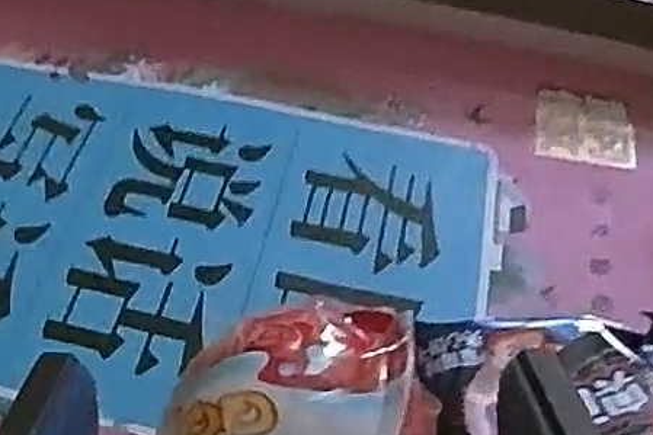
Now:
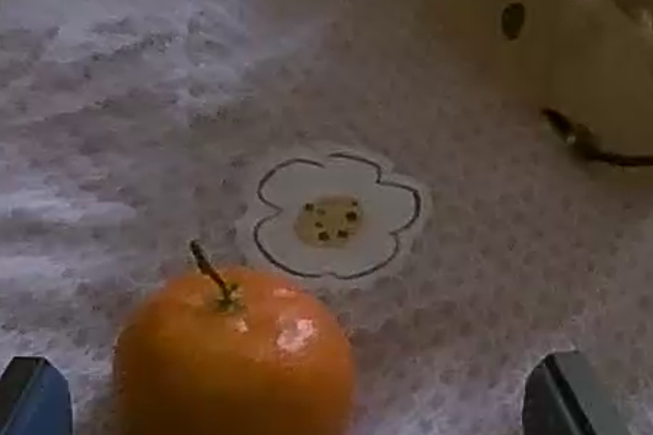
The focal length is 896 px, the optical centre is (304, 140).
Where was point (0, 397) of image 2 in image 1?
on the gripper
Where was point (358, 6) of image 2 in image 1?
out of view
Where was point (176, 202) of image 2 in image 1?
out of view
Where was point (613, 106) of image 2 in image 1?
out of view
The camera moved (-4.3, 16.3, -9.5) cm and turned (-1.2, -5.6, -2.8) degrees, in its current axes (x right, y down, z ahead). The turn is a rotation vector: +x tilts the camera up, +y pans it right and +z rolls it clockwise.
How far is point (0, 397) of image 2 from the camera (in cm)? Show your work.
In image 1: it moves with the camera, so can't triangulate
Estimated depth ~ 10.2 cm
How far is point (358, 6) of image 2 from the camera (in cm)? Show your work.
In image 1: out of view, so can't triangulate
Estimated depth ~ 21.5 cm
